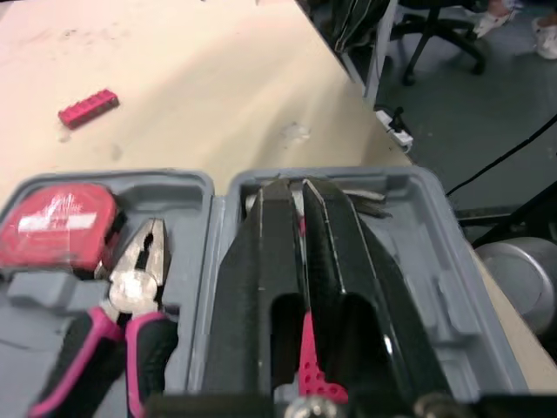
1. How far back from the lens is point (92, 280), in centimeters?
The depth is 17.1 cm.
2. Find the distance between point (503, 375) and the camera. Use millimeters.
Roughly 134 mm.
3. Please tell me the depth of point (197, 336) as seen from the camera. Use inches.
Around 5.7 in.
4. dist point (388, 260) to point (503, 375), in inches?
4.4 in or so.
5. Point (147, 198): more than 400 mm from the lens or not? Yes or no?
no
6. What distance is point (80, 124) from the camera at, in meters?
That's 0.315 m.
